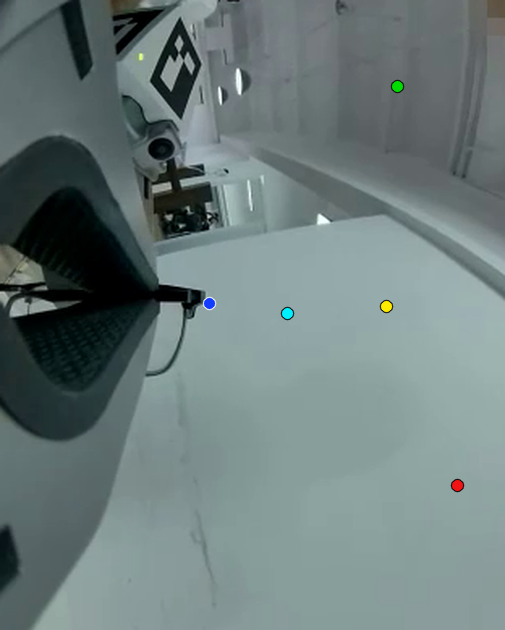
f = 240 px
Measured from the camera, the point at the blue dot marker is 78.2 centimetres away.
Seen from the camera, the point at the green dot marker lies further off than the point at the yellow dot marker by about 124.0 centimetres.
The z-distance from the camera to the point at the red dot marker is 31.8 centimetres.
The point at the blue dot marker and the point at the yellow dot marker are 55.4 centimetres apart.
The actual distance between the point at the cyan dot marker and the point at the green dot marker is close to 340.0 centimetres.
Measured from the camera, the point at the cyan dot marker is 70.6 centimetres away.
